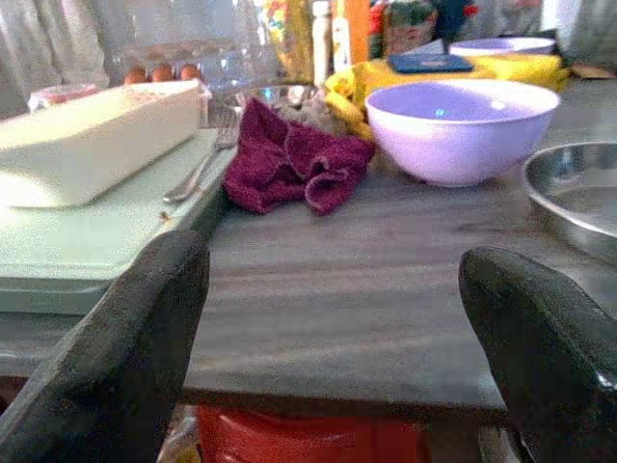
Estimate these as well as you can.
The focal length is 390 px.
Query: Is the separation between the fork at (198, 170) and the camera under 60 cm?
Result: Yep.
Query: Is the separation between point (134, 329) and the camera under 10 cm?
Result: Yep.
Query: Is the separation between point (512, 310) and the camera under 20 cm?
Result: Yep.
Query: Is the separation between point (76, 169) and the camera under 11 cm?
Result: Nope.
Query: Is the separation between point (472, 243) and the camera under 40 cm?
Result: Yep.
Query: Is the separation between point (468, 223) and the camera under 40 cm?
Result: Yep.
